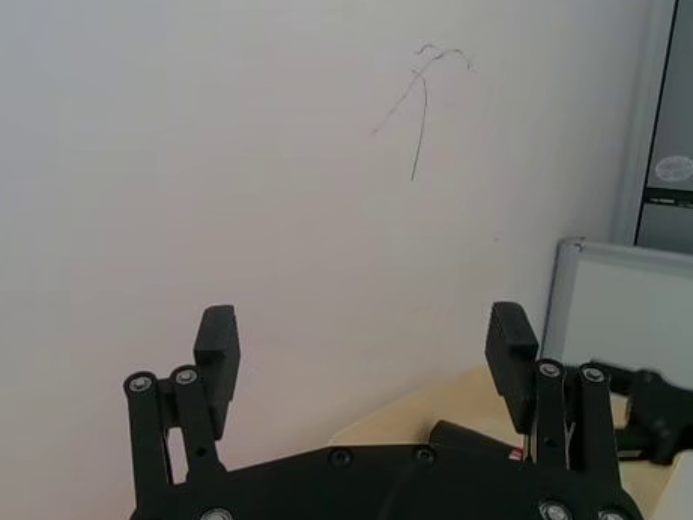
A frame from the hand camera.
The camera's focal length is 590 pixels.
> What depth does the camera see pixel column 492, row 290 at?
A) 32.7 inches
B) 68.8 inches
A)
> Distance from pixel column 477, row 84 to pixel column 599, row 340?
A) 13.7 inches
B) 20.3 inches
B)
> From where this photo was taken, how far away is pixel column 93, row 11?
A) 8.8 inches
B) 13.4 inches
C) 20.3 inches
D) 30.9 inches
B)
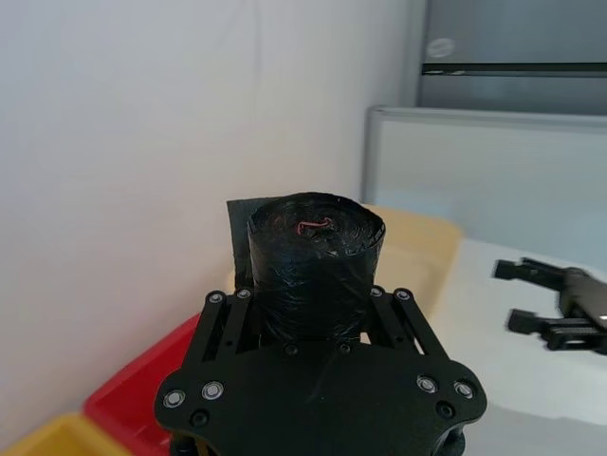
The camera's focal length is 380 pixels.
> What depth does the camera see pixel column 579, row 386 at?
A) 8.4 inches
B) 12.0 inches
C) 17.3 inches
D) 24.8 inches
C)
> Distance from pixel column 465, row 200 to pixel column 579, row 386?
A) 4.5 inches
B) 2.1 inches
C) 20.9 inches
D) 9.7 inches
C)
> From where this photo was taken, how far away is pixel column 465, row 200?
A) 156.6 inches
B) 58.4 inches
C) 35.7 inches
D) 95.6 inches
C)
